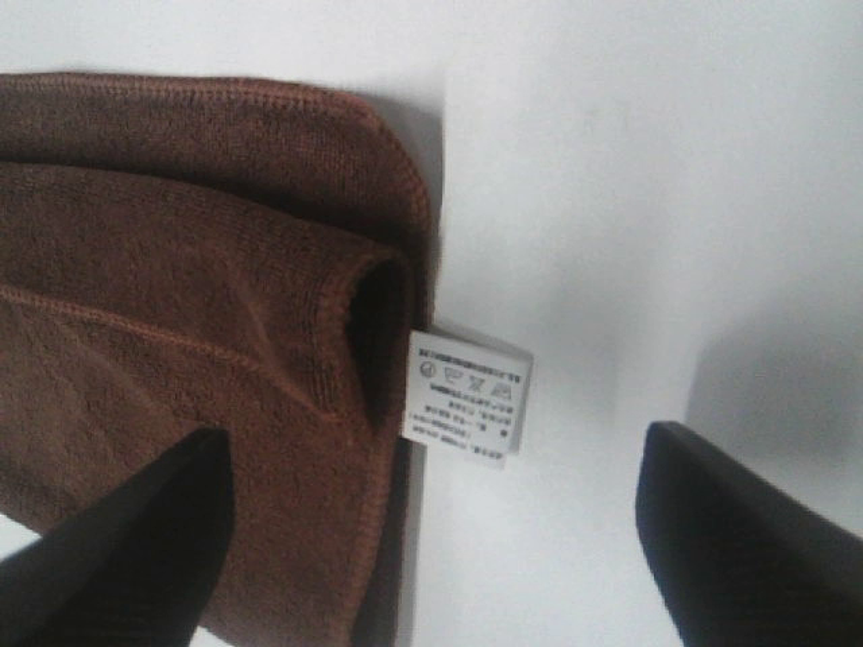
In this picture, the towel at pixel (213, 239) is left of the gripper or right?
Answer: Left
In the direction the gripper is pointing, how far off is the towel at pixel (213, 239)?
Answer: Around 0.039 m
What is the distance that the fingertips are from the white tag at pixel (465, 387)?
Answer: Around 0.024 m
